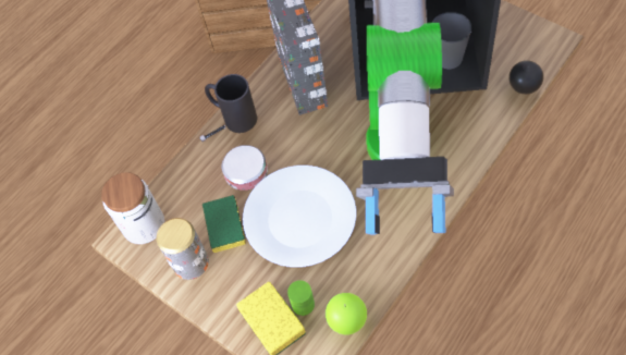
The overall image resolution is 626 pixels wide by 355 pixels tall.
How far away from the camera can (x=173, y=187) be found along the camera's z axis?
149.5cm

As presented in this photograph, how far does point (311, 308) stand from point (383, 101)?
0.460 m

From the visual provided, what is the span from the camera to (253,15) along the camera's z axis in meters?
2.494

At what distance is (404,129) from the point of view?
1003 millimetres

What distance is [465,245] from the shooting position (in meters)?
2.209

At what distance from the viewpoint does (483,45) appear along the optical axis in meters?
1.469

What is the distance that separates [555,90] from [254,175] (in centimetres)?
135.6

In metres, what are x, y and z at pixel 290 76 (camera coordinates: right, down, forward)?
(-0.044, -0.194, 1.484)

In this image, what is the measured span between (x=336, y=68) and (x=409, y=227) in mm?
396

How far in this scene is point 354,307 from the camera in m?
1.275

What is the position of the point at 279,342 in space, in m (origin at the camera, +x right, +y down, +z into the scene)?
(-0.056, 0.273, 1.291)

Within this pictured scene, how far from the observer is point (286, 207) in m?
1.445

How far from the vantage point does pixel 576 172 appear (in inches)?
90.19

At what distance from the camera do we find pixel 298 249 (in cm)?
139.7

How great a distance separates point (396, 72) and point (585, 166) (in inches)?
57.71

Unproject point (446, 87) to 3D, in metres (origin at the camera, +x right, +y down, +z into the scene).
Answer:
(0.268, -0.180, 1.540)

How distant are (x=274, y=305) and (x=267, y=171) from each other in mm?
280
